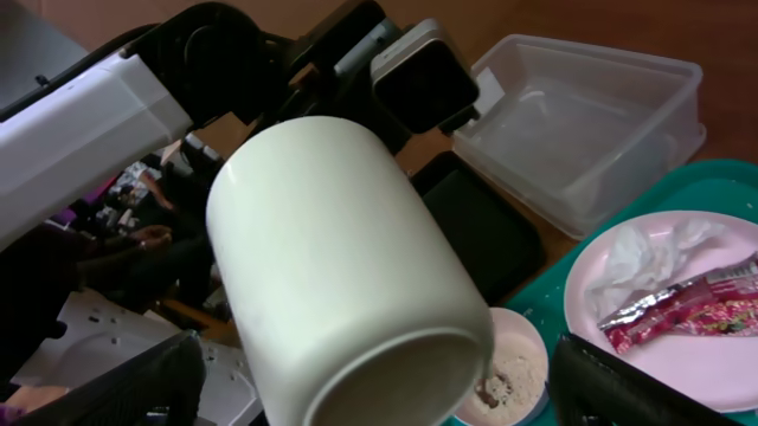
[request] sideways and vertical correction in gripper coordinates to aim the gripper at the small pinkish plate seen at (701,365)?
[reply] 0.266 m right, then 0.173 m down
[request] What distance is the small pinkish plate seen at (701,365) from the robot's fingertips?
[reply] 0.356 m
